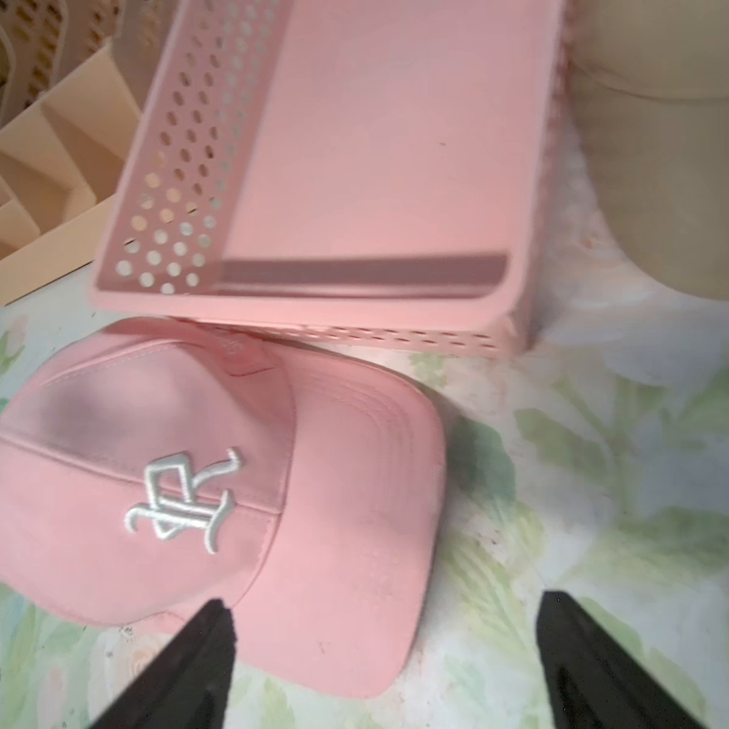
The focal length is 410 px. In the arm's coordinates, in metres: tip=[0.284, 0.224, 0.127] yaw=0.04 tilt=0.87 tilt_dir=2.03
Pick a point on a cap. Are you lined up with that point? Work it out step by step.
Cap: pixel (164, 485)
Where the gripper would land, going straight down: (483, 565)
Error right in the picture ≈ -0.118 m
Error up in the picture ≈ 0.031 m
Picture right, in the arm's axes = (cos(yaw), sin(yaw)) = (cos(0.04), sin(0.04)) = (0.999, 0.040)
Picture up, in the arm's axes = (-sin(yaw), cos(yaw)) = (-0.040, 0.999)
Move = error right · picture right + error up · picture up = -0.118 · (0.999, 0.040) + 0.031 · (-0.040, 0.999) = (-0.119, 0.026) m
New position = tip + move = (0.284, 0.224) + (-0.119, 0.026) = (0.165, 0.250) m
Distance to move = √((-0.119)² + 0.026²) = 0.122 m
Lined up (within 0.02 m)? 0.122 ≥ 0.02, so no
